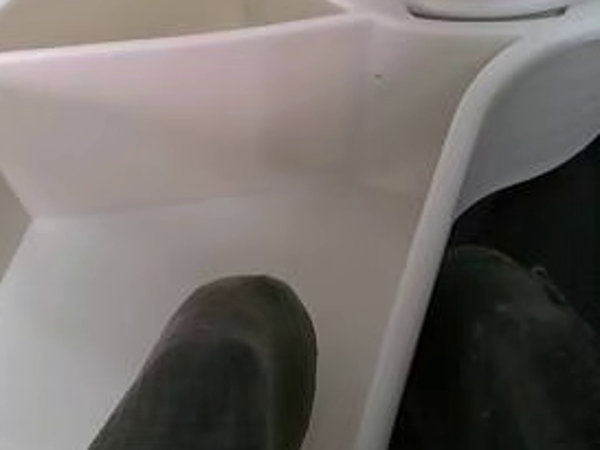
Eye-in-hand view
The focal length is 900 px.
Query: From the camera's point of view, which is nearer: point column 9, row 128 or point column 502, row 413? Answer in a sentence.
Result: Point column 502, row 413 is closest.
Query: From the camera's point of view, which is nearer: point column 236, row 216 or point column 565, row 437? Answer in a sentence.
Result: Point column 565, row 437 is closest.
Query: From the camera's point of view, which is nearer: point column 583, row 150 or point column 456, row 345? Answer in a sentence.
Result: Point column 456, row 345 is closest.
